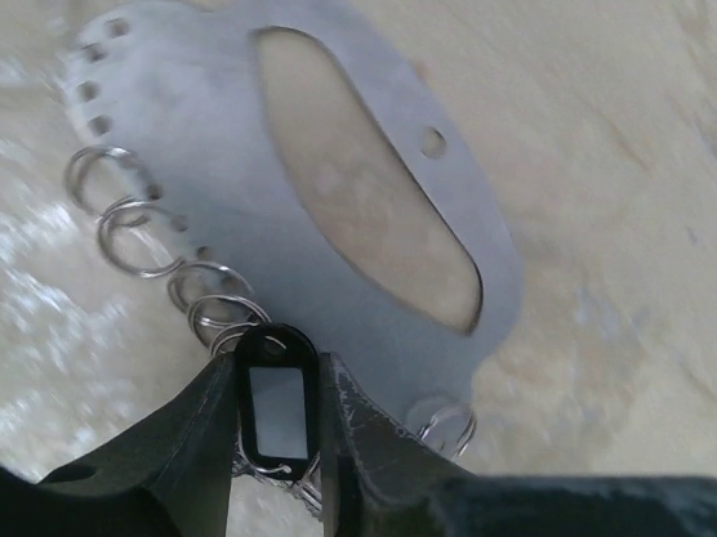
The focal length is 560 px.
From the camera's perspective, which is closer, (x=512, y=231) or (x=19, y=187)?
(x=19, y=187)

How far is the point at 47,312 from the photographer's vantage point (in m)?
0.139

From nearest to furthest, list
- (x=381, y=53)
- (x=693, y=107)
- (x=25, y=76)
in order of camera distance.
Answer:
(x=25, y=76), (x=381, y=53), (x=693, y=107)

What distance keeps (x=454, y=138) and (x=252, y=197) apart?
0.061m

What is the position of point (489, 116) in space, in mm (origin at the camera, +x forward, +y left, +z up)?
(166, -38, 45)

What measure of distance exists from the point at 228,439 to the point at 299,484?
0.051 meters

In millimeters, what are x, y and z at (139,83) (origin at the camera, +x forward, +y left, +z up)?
(139, 57, 48)

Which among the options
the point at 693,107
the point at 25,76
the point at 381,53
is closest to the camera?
the point at 25,76

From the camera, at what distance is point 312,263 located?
6.12 inches

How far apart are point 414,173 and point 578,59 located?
0.203ft

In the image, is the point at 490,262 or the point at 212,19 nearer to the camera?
the point at 212,19

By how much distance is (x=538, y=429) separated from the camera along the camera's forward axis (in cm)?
18.2

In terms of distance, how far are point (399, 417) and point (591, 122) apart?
0.351ft

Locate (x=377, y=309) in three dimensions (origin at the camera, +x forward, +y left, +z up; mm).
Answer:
(162, -5, -12)

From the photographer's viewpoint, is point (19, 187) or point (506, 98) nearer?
point (19, 187)

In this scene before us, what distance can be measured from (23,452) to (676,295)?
0.204 m

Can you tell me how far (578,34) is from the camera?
17.1 cm

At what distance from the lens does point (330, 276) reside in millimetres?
157

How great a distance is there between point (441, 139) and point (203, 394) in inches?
3.93

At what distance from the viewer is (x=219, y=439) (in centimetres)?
10.2

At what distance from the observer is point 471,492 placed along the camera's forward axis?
0.034 metres

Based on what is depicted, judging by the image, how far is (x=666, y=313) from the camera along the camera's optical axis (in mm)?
190

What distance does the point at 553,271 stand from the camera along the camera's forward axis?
177 millimetres
